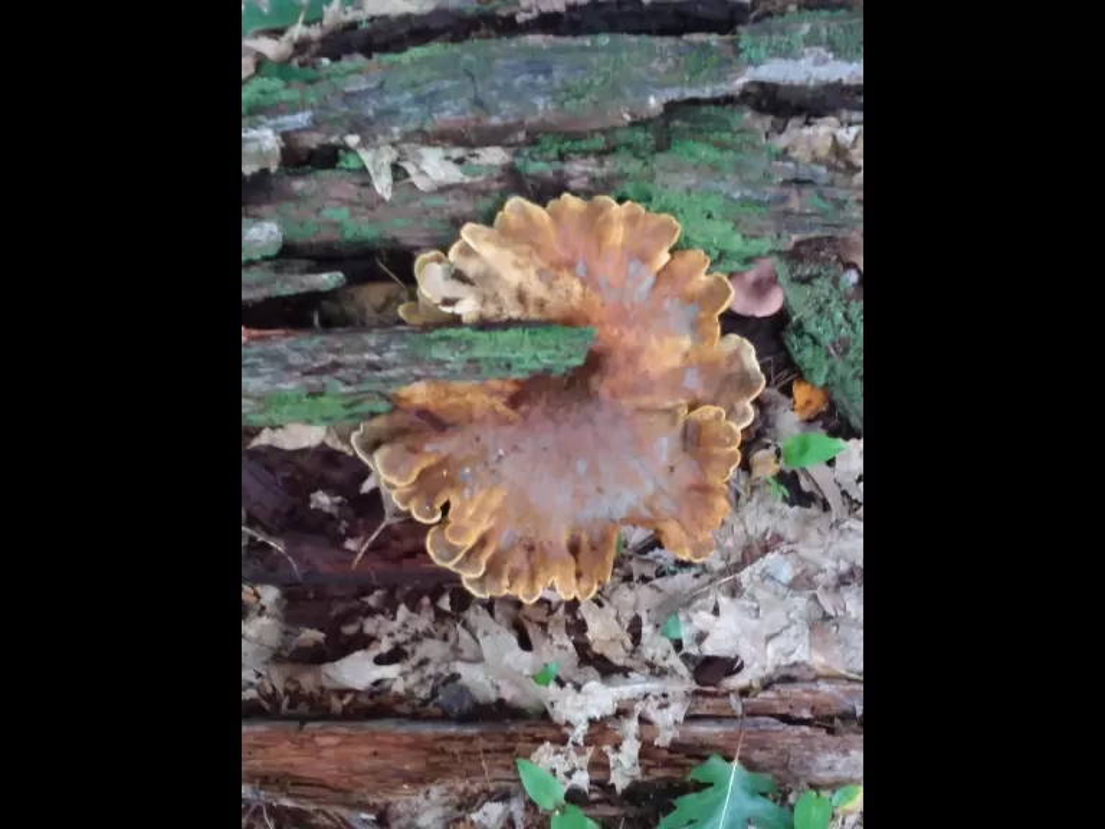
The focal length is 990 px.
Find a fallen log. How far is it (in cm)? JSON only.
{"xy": [501, 743], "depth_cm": 58.7}
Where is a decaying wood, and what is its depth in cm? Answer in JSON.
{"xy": [550, 82], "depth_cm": 57.5}
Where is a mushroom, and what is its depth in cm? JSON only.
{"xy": [580, 419], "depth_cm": 56.5}
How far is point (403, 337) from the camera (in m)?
0.571
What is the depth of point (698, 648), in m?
0.586
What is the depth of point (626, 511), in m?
0.573
